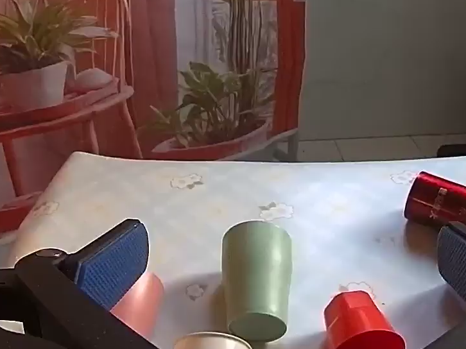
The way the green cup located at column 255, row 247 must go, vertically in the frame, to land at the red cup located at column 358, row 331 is down.
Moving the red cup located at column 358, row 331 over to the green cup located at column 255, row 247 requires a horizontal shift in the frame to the left.
